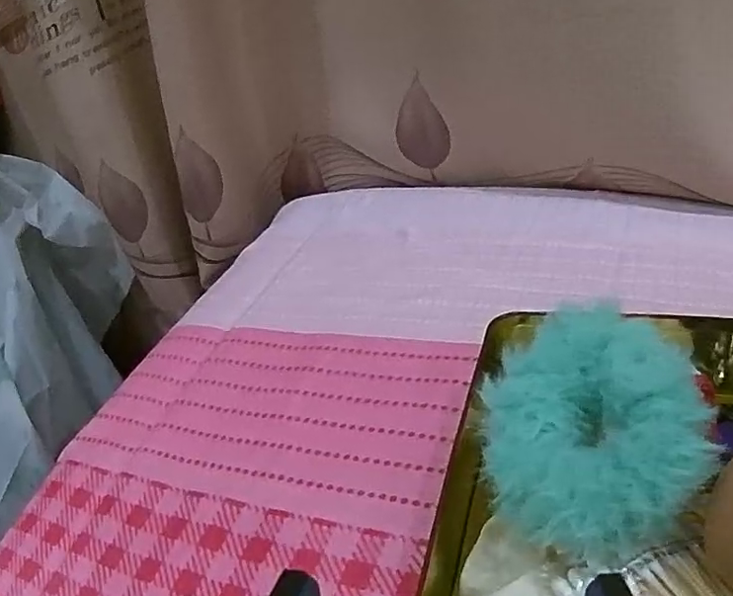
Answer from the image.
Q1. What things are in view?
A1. Fluffy teal ring, gold tray, pink cloth, curtains, pale draped material

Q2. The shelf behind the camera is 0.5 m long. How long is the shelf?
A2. The shelf is 0.5 m long.

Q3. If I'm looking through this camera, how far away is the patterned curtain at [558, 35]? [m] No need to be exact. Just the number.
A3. 0.40

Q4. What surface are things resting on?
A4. A surface covered in pink patterned cloth

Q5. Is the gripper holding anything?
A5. No, the gripper doesn't appear to be holding anything.

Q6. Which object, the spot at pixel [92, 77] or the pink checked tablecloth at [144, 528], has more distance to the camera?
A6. spot at pixel [92, 77]

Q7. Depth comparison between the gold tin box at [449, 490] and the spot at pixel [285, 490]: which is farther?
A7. spot at pixel [285, 490]

